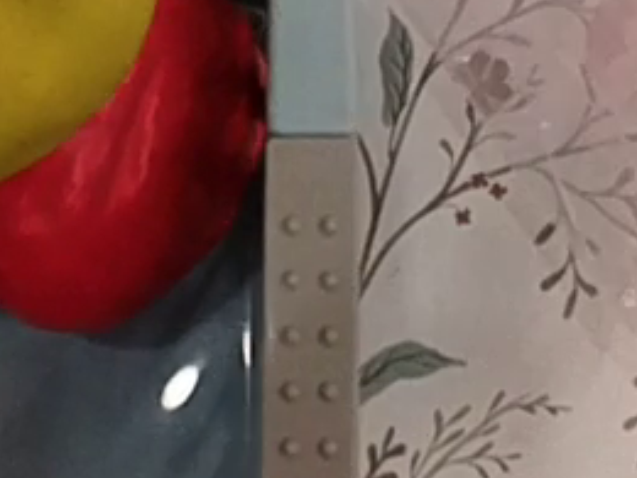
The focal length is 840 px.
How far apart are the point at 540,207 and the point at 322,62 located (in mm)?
106

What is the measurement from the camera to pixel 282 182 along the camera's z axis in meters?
0.098

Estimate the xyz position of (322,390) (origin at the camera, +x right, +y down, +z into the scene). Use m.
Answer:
(0.000, 0.017, 0.092)

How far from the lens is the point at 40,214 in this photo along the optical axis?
12.5 centimetres

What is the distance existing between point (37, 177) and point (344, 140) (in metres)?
0.052

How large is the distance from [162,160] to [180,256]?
19 millimetres

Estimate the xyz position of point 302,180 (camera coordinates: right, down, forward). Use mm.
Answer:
(-2, -7, 99)

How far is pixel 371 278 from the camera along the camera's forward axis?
0.624 ft

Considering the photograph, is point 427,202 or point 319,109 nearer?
point 319,109

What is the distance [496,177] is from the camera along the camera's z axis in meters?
0.194

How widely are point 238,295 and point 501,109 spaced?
77mm

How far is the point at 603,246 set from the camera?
7.59 inches

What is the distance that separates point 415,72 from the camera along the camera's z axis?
19.8 cm

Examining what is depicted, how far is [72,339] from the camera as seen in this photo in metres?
0.181

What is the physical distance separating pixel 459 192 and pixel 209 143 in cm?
7.7

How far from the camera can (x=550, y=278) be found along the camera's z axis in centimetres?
19.1

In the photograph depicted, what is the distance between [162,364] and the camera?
0.594ft

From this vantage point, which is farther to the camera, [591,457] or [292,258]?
[591,457]

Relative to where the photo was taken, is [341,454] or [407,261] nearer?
[341,454]

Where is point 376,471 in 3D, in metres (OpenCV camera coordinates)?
(0.013, 0.053, 0.184)

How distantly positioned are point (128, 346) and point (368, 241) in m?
0.059
